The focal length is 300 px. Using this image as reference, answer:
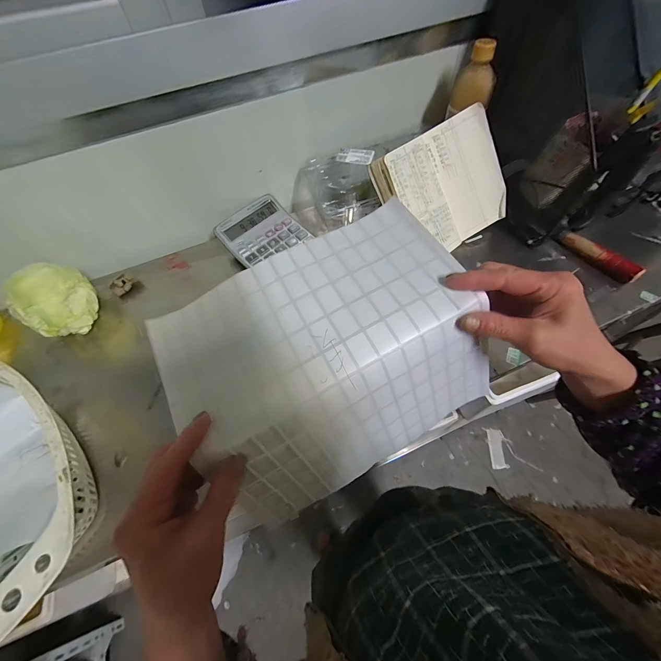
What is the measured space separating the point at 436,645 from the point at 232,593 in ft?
4.147

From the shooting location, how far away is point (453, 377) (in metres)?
0.305

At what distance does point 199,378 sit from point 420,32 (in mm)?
630

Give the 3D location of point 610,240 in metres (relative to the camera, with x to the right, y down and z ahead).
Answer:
(0.631, -0.202, 0.666)

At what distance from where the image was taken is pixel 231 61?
1.733 ft

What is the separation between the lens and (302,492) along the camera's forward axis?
0.989ft

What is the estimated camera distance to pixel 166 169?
0.479m

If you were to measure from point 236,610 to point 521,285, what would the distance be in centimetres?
143.4

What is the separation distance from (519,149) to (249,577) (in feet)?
4.946

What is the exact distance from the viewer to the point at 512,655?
15.0cm

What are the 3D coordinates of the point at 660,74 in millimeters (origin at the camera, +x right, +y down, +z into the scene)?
(402, -312, 360)

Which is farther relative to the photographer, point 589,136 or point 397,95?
point 397,95

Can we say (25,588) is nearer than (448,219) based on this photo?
Yes

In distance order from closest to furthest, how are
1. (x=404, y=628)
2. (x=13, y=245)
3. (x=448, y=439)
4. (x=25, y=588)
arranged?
1. (x=404, y=628)
2. (x=25, y=588)
3. (x=13, y=245)
4. (x=448, y=439)

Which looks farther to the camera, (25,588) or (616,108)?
(616,108)

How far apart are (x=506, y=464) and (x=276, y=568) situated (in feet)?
3.247

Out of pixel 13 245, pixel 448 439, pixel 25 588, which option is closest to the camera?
pixel 25 588

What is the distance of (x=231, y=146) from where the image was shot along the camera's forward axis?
18.92 inches

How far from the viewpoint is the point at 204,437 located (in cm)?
23.4

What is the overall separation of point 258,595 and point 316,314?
1.302 m

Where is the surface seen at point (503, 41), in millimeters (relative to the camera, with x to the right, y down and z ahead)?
(265, -444, 454)

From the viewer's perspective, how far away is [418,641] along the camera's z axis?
7.72 inches

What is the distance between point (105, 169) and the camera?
447 millimetres
